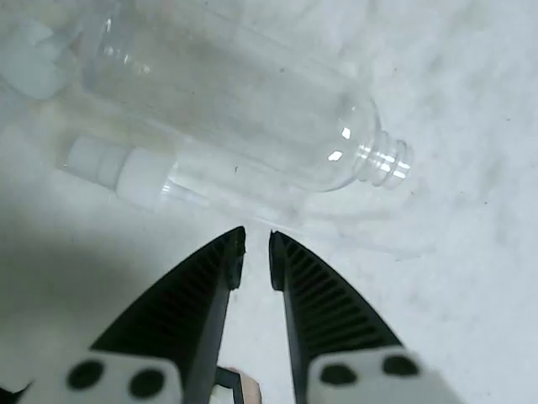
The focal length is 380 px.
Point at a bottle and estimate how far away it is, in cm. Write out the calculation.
Position in the image: (195, 73)
Endpoints: (85, 23), (408, 172)
Size in pixels = √((408 - 85)² + (172 - 23)²) = 356 px
Actual size ≈ 14.8 cm
Depth = focal length · actual size / size in pixels = 380 · 14.8 / 356 = 15.8 cm
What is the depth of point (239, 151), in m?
0.17
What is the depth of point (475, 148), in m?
0.17
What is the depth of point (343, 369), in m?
0.08
